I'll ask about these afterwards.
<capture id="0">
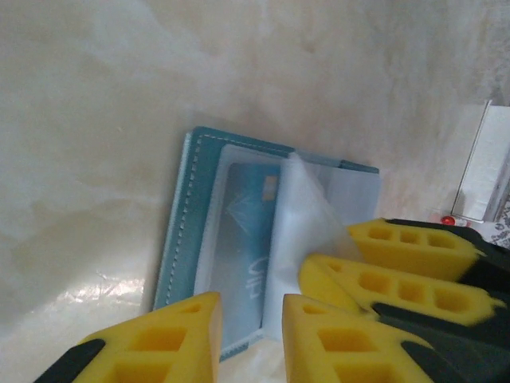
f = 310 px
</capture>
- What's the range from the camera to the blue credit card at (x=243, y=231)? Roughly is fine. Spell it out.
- one hundred thirty-two millimetres
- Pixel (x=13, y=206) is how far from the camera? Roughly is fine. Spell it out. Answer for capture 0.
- seventy-eight millimetres
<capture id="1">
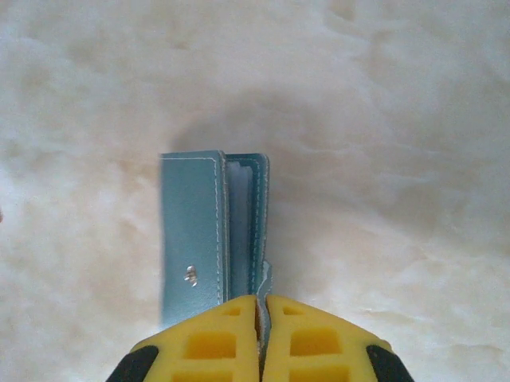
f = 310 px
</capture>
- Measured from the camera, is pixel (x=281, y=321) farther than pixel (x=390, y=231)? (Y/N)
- N
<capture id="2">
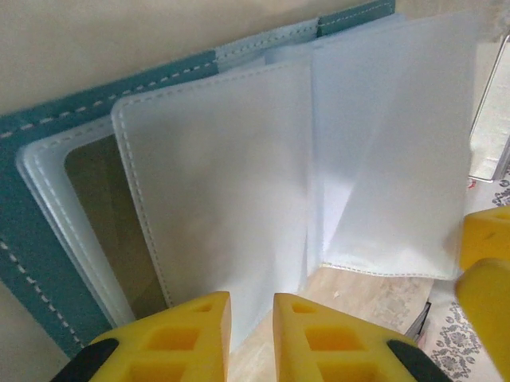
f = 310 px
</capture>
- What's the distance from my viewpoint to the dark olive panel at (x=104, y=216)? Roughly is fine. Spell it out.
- seventy-one millimetres
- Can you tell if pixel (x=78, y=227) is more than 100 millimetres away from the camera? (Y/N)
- N
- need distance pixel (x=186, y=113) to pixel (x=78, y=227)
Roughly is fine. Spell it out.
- thirty-four millimetres
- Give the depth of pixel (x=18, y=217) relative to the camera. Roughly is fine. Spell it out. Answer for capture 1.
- two hundred nineteen millimetres
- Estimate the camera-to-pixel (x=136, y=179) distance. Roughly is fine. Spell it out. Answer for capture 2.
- sixty-six millimetres
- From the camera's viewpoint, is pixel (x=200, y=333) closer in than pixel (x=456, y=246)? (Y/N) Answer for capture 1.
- Y
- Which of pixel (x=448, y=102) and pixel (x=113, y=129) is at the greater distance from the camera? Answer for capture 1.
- pixel (x=113, y=129)
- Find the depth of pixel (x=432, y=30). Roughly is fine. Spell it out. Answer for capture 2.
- one hundred nine millimetres
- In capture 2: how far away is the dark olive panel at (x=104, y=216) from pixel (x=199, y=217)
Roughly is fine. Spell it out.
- twenty-three millimetres
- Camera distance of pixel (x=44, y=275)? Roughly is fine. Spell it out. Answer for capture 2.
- sixty-four millimetres
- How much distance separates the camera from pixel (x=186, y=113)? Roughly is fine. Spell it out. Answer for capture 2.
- seventy-one millimetres
